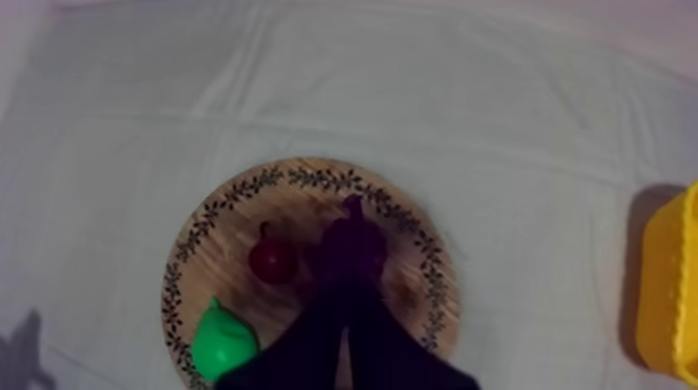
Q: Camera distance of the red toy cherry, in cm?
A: 36.0 cm
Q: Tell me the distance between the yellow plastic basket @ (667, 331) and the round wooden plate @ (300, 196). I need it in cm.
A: 39.0 cm
